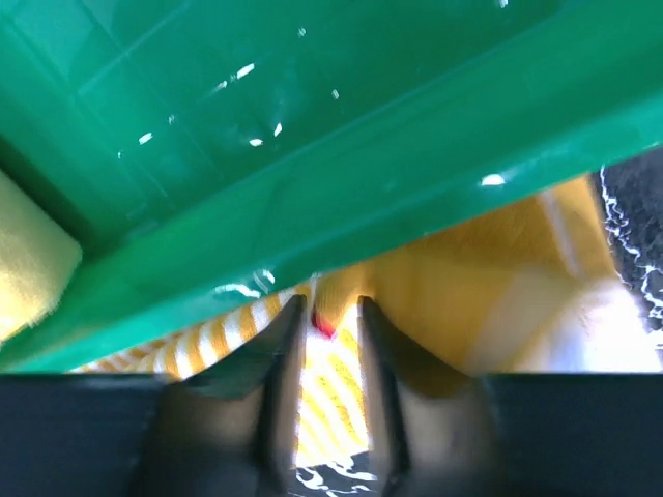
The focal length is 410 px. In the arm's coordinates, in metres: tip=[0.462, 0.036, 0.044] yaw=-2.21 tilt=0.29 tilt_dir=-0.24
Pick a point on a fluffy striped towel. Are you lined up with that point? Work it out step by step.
Fluffy striped towel: at (510, 290)
Spot straight below the gripper: (330, 305)
Error right in the image ~ 0.055 m
Error up in the image ~ 0.023 m
Image right, in the arm's axes = (cos(yaw), sin(yaw)) = (cos(-2.21), sin(-2.21)) = (-0.597, -0.803)
Image up, in the arm's axes = (-sin(yaw), cos(yaw)) = (0.803, -0.597)
Move = error right * image right + error up * image up = 0.055 * (-0.597, -0.803) + 0.023 * (0.803, -0.597) = (-0.014, -0.058) m
New position = tip + move = (0.462, 0.036) + (-0.014, -0.058) = (0.448, -0.022) m
Length of the move = sqrt((-0.014)**2 + (-0.058)**2) = 0.060 m
Lined up (within 0.02 m)? 0.060 >= 0.02, so no
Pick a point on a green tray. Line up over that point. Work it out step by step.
Green tray: at (229, 149)
Spot straight below the gripper: (330, 305)
Error right in the image ~ -0.041 m
Error up in the image ~ 0.047 m
Image right, in the arm's axes = (cos(yaw), sin(yaw)) = (cos(-2.21), sin(-2.21)) = (-0.597, -0.803)
Image up, in the arm's axes = (-sin(yaw), cos(yaw)) = (0.803, -0.597)
Move = error right * image right + error up * image up = -0.041 * (-0.597, -0.803) + 0.047 * (0.803, -0.597) = (0.062, 0.005) m
New position = tip + move = (0.462, 0.036) + (0.062, 0.005) = (0.524, 0.041) m
Length of the move = sqrt(0.062**2 + 0.005**2) = 0.062 m
Lined up before the move (within 0.02 m)? 0.062 >= 0.02, so no
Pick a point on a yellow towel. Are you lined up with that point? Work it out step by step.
Yellow towel: at (39, 258)
Spot straight below the gripper: (330, 305)
Error right in the image ~ -0.111 m
Error up in the image ~ 0.013 m
Image right, in the arm's axes = (cos(yaw), sin(yaw)) = (cos(-2.21), sin(-2.21)) = (-0.597, -0.803)
Image up, in the arm's axes = (-sin(yaw), cos(yaw)) = (0.803, -0.597)
Move = error right * image right + error up * image up = -0.111 * (-0.597, -0.803) + 0.013 * (0.803, -0.597) = (0.077, 0.081) m
New position = tip + move = (0.462, 0.036) + (0.077, 0.081) = (0.539, 0.117) m
Length of the move = sqrt(0.077**2 + 0.081**2) = 0.112 m
Lined up (within 0.02 m)? 0.112 >= 0.02, so no
